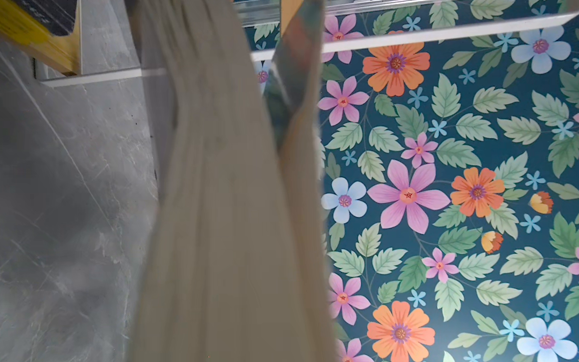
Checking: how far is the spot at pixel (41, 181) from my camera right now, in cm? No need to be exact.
The spot at pixel (41, 181) sits about 21 cm away.
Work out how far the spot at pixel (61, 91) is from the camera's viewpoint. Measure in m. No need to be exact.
It's roughly 0.24 m from the lens.
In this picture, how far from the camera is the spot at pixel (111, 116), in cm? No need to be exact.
Estimated at 33 cm.
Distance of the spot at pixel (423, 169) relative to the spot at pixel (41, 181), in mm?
It's about 651 mm.
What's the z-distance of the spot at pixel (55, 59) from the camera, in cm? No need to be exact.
Roughly 19 cm from the viewpoint.
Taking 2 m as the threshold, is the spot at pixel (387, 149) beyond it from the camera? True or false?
False
